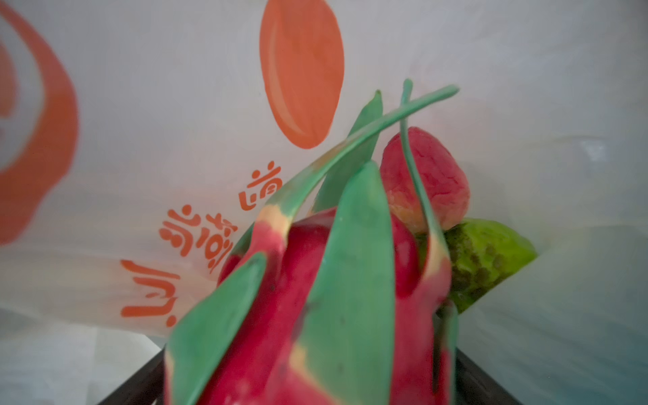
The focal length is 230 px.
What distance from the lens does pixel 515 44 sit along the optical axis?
24.9 centimetres

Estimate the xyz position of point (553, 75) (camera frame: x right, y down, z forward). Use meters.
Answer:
(0.237, -0.126, 0.227)

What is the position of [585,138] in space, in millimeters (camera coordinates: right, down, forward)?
(239, -60, 201)

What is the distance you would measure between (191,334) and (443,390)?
0.082 metres

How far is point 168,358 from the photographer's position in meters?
0.070

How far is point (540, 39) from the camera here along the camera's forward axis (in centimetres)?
24.1

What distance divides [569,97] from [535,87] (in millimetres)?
28

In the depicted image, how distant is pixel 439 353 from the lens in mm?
84

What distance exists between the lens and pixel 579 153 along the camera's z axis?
0.654 ft

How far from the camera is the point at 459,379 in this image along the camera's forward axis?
76 mm

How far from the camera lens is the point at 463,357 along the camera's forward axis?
8.1cm

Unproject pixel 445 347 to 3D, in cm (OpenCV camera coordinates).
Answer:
(4.9, 4.9, 8.6)

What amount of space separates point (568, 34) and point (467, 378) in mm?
342

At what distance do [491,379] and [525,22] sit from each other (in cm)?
35.1

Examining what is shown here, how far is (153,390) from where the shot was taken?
2.53 inches

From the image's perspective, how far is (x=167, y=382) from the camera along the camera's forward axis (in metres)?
0.063
